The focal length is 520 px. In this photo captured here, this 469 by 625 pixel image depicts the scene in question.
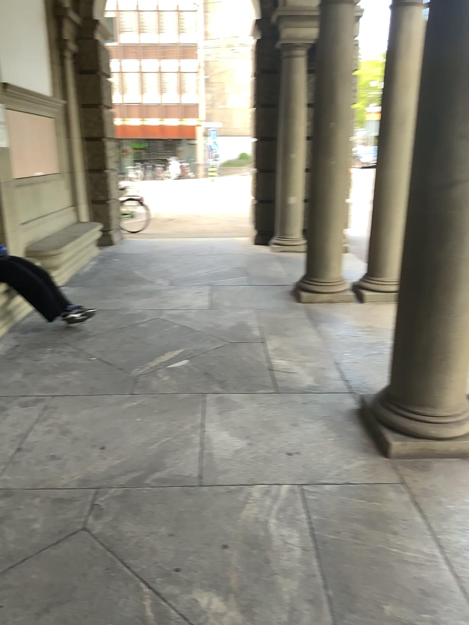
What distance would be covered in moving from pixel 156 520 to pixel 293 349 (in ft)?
7.34

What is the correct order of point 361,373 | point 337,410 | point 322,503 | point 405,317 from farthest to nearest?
point 361,373, point 337,410, point 405,317, point 322,503

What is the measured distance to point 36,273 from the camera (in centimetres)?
464

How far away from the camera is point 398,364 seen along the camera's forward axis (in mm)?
2820

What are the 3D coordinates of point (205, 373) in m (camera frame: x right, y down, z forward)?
(-0.21, 0.49, 3.79)

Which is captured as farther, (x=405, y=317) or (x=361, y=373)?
(x=361, y=373)

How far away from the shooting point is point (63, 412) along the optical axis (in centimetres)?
323

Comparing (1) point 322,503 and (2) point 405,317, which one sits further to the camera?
(2) point 405,317

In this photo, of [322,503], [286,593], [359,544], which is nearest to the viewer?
[286,593]

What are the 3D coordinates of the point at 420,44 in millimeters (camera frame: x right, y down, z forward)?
(858, -1204, 2398)

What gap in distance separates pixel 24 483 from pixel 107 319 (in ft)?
8.16

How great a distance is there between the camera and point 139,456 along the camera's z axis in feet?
9.10

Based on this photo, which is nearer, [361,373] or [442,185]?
[442,185]

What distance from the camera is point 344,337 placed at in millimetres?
4598

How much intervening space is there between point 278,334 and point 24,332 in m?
2.26

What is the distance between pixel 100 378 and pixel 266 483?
165 cm

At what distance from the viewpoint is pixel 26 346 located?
14.2 feet

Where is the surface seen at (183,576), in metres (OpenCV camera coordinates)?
(-0.19, 1.03, 1.99)

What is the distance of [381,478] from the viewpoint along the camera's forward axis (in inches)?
102

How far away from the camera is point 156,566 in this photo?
6.67 feet

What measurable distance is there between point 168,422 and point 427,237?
1786mm

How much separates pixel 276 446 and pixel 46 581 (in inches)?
52.6

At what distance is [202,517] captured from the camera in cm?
231
